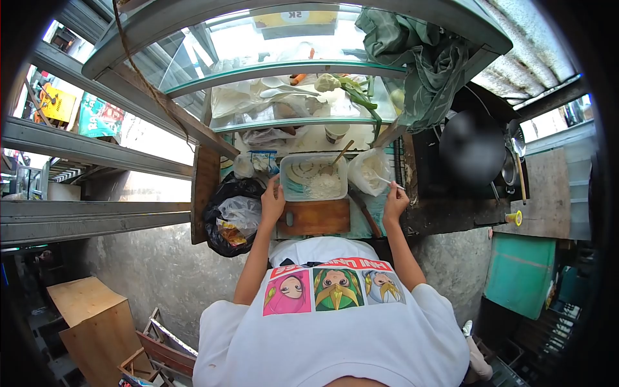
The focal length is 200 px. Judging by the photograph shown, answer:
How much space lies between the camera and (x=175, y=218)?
458 mm

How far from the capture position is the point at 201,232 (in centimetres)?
52.7

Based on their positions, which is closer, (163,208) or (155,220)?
(155,220)

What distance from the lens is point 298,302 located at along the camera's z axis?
0.770ft

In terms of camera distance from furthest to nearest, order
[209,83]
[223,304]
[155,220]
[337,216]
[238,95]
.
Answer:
1. [337,216]
2. [238,95]
3. [155,220]
4. [223,304]
5. [209,83]

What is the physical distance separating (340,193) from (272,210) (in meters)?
0.24

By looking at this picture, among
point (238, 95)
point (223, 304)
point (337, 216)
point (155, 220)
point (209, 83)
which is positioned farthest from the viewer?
point (337, 216)

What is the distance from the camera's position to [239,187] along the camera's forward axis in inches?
22.18

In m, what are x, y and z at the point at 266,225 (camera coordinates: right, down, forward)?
(-0.087, 0.066, 0.486)

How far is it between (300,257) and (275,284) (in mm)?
177

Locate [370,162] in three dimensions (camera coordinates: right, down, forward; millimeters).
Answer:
(215, -116, 586)

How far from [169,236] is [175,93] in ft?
5.23

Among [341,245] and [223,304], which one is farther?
[341,245]

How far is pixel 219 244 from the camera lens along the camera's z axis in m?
0.51

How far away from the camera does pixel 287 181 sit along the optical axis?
2.142 ft

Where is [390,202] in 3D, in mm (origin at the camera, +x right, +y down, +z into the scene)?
(231, 7, 479)

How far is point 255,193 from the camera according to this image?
23.02 inches

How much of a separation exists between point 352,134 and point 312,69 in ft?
1.32

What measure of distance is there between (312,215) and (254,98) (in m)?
0.39

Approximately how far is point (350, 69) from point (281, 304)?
1.117 feet

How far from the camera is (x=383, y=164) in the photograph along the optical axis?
1.794 feet

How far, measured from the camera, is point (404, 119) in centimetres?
24.7
